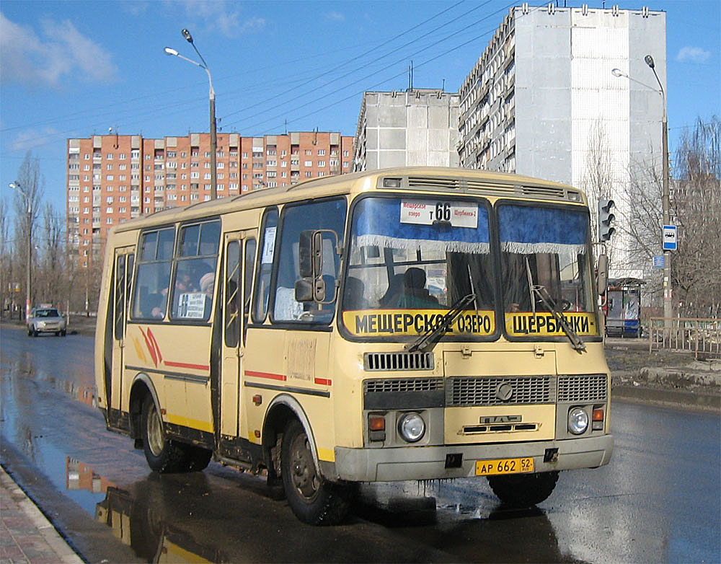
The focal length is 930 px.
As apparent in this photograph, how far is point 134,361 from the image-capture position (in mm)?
11062

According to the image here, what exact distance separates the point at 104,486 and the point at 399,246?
453 centimetres

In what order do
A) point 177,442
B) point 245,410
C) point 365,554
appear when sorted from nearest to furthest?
point 365,554, point 245,410, point 177,442

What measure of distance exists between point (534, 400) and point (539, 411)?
0.09 meters

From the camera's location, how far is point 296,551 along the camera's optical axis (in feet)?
22.2

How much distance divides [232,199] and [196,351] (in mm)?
1584

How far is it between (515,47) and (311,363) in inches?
2497

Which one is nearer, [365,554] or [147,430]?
[365,554]

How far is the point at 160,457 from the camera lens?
10344mm

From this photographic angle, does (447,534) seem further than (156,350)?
No

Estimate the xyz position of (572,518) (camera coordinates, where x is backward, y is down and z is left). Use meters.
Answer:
(-7.71, 1.96, -1.75)

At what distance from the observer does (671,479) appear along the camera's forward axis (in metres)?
9.44

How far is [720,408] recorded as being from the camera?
54.0 feet

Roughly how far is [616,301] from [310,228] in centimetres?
4280

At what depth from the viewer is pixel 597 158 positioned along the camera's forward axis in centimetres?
5941

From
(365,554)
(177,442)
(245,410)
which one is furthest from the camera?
(177,442)

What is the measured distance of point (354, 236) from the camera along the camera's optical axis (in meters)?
7.14

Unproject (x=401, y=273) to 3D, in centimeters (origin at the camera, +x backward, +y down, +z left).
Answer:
(-707, -6, -31)

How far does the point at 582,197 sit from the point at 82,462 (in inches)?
263

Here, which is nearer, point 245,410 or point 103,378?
point 245,410

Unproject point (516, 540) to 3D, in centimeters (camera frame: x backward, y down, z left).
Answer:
(-700, 194, -117)

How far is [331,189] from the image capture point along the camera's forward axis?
7555mm

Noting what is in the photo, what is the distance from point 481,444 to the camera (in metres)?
7.02
